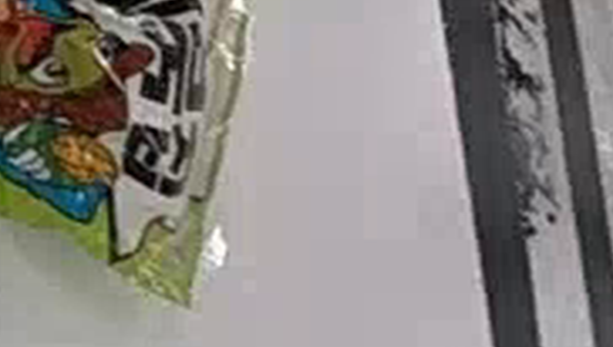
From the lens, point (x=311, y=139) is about 44.1 centimetres away.
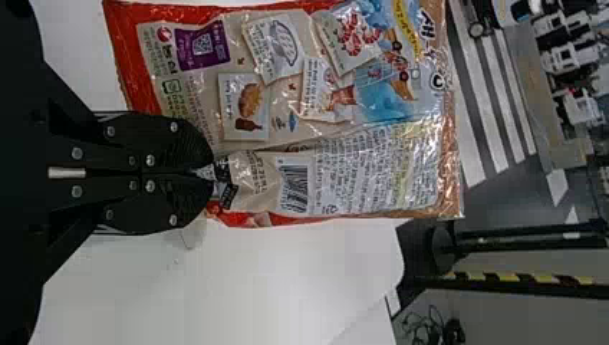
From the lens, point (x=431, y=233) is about 218.0 centimetres away.
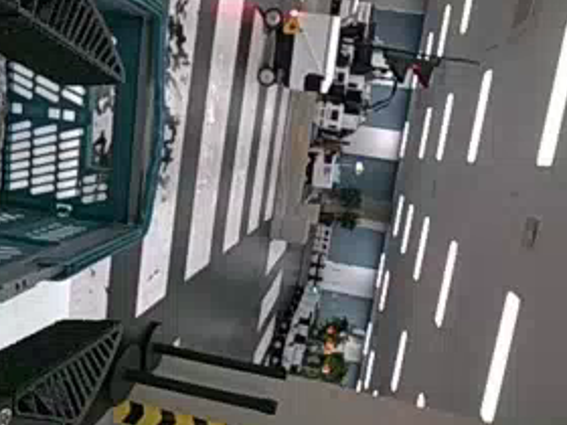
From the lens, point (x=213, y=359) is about 275.6 centimetres away.
